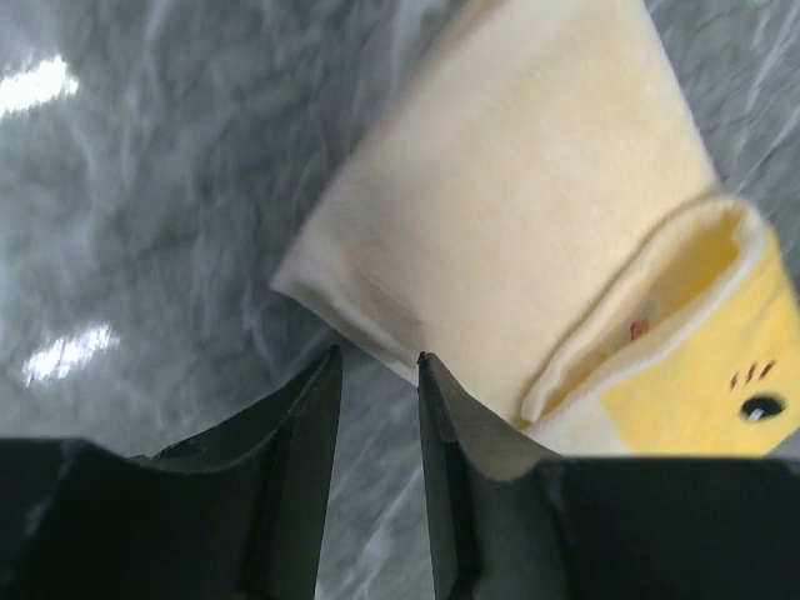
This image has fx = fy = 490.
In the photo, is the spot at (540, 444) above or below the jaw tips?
below
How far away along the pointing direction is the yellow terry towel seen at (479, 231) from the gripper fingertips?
32 millimeters
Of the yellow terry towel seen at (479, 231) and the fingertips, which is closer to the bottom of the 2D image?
the fingertips
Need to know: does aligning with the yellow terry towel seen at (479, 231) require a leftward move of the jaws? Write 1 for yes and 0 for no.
0
